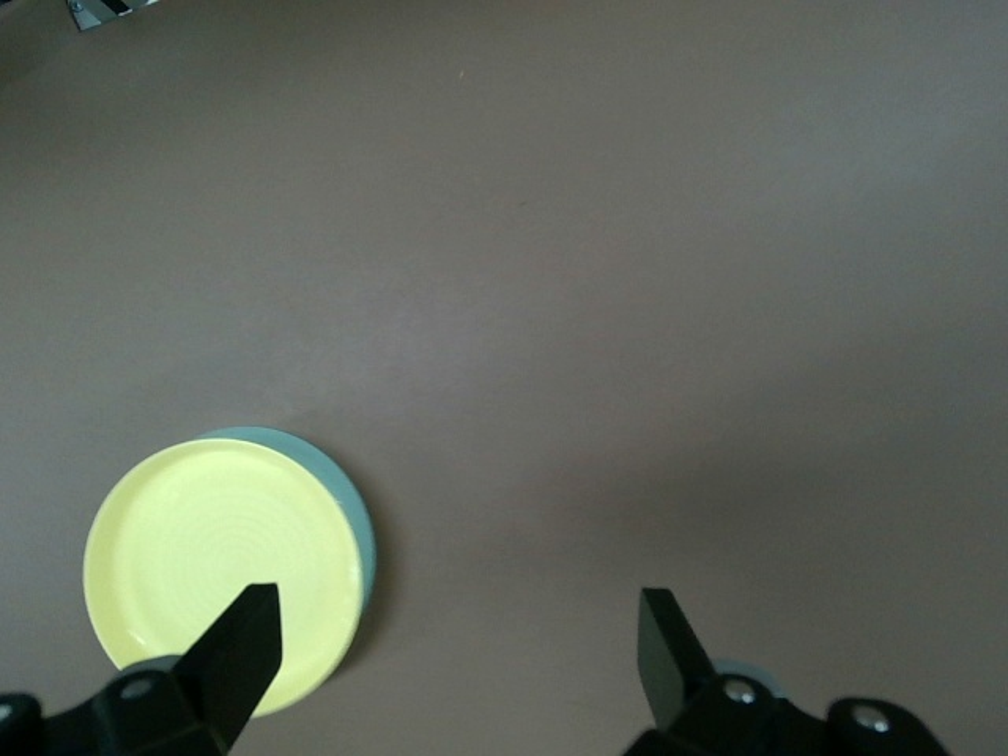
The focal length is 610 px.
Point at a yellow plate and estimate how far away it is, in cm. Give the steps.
Location: (214, 515)
Opposite edges: (93, 523), (359, 615)
Span in the image = √((359 - 93)² + (615 - 523)²) = 281 px
Real span ≈ 18.2 cm
Depth = focal length × real span / span in the image = 610 × 18.2 / 281 = 39.5 cm
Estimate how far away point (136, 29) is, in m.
0.442
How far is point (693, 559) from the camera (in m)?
0.418
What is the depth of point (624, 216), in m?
0.420
